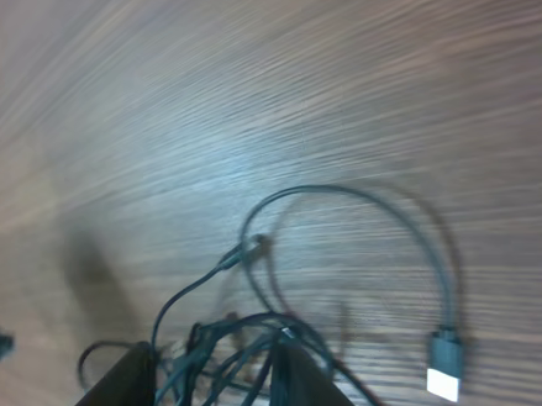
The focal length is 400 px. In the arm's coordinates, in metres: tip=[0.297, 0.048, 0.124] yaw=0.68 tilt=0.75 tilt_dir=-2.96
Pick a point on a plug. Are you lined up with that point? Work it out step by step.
Plug: at (446, 349)
Going straight down, the gripper lands at: (392, 264)
Gap right in the picture ≈ 0.027 m
Gap up in the picture ≈ -0.037 m
Picture right, in the arm's axes = (cos(yaw), sin(yaw)) = (cos(0.68), sin(0.68)) = (0.778, 0.629)
Picture up, in the arm's axes = (-sin(yaw), cos(yaw)) = (-0.629, 0.778)
Move = gap right × picture right + gap up × picture up = 0.027 × (0.778, 0.629) + (-0.037) × (-0.629, 0.778) = (0.044, -0.012) m
Goal = tip + move = (0.297, 0.048) + (0.044, -0.012) = (0.341, 0.036) m
Distance to move = √(0.044² + (-0.012)²) = 0.046 m
Lined up (within 0.02 m)? 0.046 ≥ 0.02, so no
